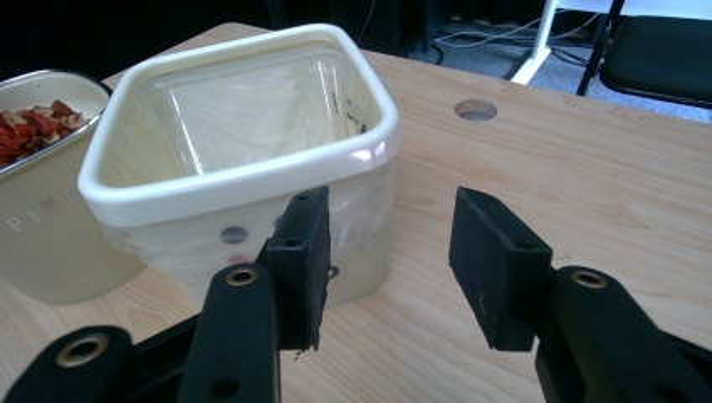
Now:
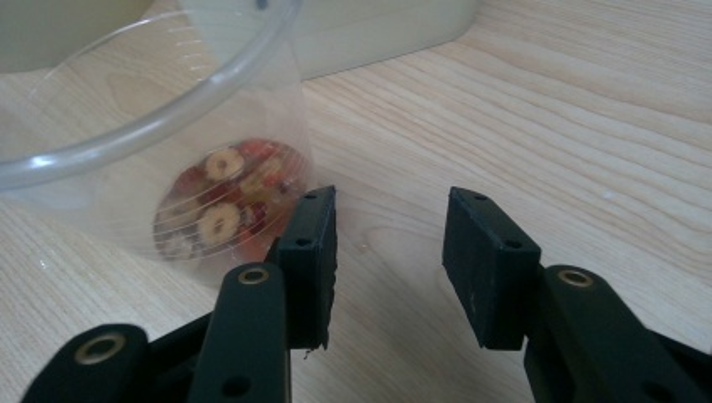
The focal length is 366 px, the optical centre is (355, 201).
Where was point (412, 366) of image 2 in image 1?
out of view
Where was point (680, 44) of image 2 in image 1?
hidden
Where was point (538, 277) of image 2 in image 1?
on the gripper
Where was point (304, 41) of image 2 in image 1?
hidden
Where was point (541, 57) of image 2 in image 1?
[426, 312]
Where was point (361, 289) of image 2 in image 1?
out of view
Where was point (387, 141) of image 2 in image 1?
[317, 385]
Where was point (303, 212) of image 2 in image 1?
on the gripper
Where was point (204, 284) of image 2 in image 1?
out of view
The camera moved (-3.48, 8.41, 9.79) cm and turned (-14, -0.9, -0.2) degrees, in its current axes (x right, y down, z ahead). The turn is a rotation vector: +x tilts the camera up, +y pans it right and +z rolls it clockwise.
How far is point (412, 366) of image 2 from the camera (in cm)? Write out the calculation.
Same point in image 1: out of view, so can't triangulate
Depth ≈ 11.3 cm
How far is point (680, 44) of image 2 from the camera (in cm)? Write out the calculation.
Same point in image 1: hidden, so can't triangulate
Depth ≈ 17.2 cm
